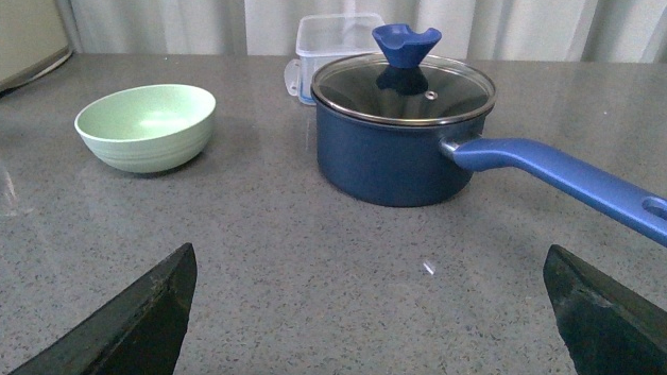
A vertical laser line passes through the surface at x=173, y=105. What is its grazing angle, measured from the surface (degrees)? Approximately 20 degrees
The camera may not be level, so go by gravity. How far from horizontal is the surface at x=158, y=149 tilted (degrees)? Approximately 77 degrees
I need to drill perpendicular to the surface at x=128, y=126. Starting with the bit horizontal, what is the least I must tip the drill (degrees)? Approximately 31 degrees
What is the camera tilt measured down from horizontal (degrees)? Approximately 35 degrees
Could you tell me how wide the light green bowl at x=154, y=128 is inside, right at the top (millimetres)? Approximately 127 mm
